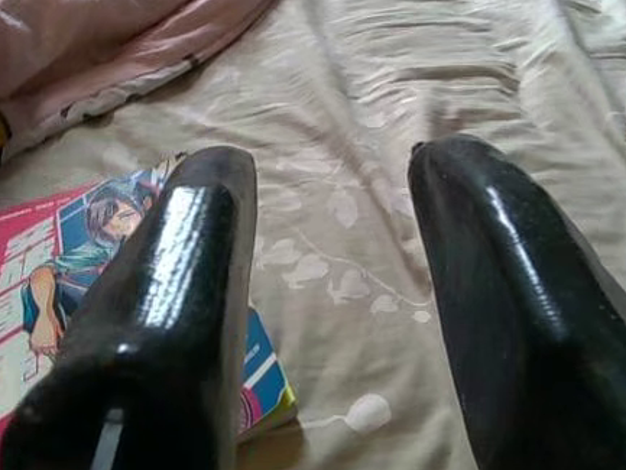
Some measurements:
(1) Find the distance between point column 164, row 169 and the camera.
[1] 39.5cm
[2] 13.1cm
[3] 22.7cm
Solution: [1] 39.5cm
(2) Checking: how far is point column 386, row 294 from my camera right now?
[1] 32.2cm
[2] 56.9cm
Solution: [1] 32.2cm
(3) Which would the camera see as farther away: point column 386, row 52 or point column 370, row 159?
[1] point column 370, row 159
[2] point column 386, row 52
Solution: [2] point column 386, row 52
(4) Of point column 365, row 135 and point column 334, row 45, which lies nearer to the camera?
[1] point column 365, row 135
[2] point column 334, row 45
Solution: [1] point column 365, row 135
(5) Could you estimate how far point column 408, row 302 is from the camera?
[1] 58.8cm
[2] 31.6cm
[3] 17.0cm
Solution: [2] 31.6cm
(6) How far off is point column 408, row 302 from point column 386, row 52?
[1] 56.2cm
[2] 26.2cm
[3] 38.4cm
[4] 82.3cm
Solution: [2] 26.2cm
